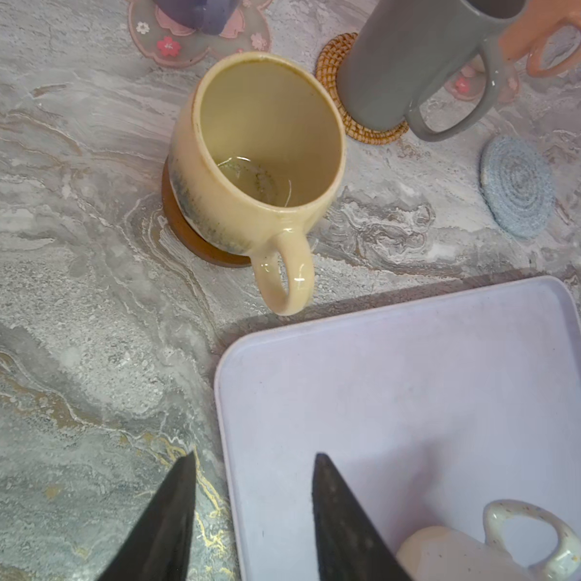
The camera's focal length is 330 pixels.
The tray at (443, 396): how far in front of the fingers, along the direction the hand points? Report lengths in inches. 6 in from the fingertips.
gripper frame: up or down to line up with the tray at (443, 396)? For pointing at the tray at (443, 396), the required vertical shift in the gripper's own frame is down.
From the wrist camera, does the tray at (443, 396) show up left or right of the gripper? Right for the tray at (443, 396).
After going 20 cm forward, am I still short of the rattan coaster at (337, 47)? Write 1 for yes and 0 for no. 1
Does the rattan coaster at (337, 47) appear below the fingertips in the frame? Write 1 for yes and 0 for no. 0.
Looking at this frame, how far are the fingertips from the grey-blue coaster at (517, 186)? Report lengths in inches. My estimate: 16 in.
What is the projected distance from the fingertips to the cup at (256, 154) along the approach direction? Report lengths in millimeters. About 195 mm.
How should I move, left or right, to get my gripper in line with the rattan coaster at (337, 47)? Hmm, right.
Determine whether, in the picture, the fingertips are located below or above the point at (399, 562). The fingertips appear above the point at (399, 562) in the picture.
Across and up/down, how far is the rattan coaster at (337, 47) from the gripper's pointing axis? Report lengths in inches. It's 3 in right and 5 in up in the gripper's frame.
